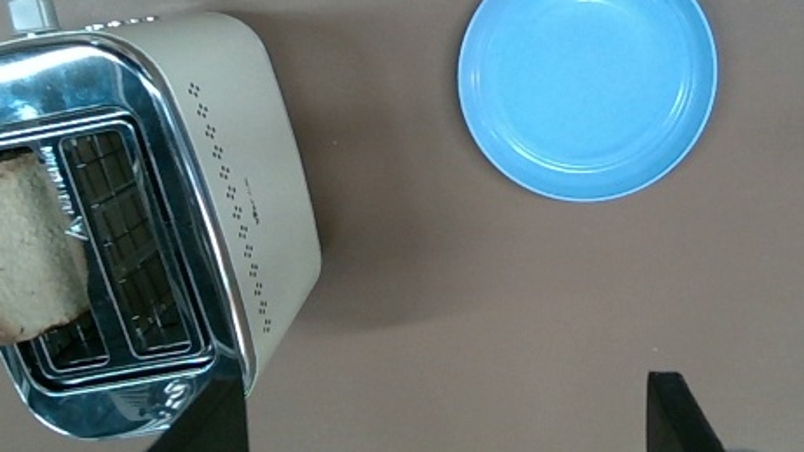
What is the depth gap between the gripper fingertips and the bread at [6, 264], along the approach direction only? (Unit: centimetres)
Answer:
20.3 centimetres
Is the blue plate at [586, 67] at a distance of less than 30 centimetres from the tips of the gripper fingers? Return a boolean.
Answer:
False
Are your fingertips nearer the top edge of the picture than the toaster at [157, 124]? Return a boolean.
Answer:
False
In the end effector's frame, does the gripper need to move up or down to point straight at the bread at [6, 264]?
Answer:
Down
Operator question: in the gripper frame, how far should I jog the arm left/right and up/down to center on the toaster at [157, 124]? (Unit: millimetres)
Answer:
Left: 176 millimetres, up: 47 millimetres
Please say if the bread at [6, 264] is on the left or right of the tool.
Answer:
Left
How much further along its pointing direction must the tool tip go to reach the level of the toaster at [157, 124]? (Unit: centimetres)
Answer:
21.2 centimetres
